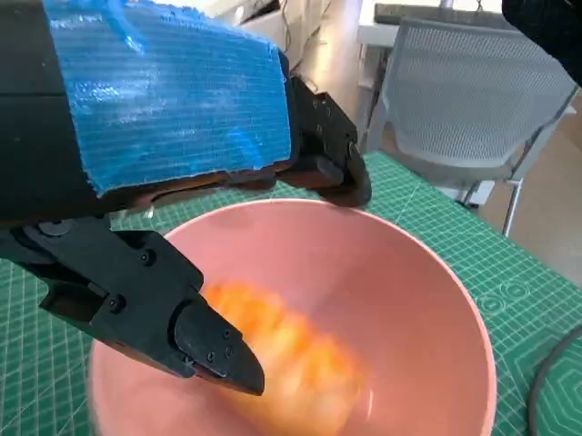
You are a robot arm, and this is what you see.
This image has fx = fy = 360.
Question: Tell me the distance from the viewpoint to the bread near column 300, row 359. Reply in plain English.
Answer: About 0.206 metres.

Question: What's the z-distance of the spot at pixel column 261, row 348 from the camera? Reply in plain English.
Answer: Roughly 0.208 metres from the viewpoint.

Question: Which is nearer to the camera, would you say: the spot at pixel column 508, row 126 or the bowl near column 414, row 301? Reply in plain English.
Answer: That would be the bowl near column 414, row 301.

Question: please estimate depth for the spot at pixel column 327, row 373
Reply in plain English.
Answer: That's 0.202 metres.

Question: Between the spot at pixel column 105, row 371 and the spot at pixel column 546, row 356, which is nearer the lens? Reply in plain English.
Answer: The spot at pixel column 105, row 371 is nearer the lens.

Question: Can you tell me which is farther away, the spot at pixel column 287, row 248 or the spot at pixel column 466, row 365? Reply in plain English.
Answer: The spot at pixel column 287, row 248 is the more distant one.

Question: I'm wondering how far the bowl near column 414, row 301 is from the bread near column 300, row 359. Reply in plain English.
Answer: 0.082 metres

